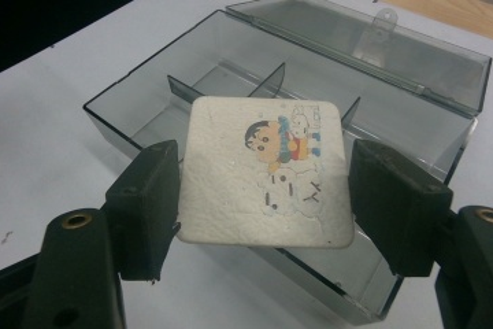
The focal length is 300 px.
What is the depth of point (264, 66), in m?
0.233
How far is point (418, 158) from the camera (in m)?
0.192
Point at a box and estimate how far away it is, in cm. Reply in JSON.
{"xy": [277, 48], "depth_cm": 21.2}
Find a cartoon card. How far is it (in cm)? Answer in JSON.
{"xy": [264, 192], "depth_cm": 9.1}
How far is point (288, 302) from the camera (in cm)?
15.2
